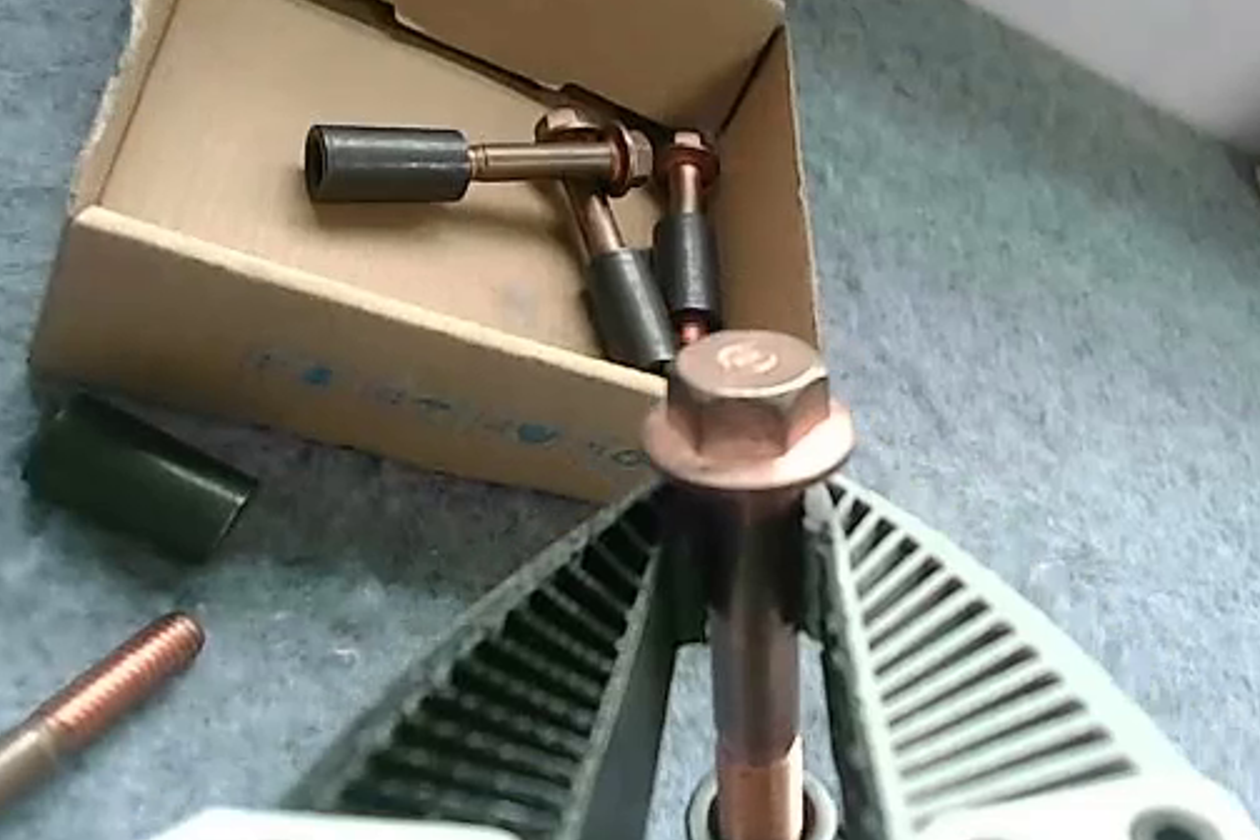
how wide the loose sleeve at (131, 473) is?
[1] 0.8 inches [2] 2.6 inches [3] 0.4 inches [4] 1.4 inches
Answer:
1
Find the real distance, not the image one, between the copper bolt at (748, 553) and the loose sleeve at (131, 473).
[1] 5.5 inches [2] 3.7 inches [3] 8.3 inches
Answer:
1
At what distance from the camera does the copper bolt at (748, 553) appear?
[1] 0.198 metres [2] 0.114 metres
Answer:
2
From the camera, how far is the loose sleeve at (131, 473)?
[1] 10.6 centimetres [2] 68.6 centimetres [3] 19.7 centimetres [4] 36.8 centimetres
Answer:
3
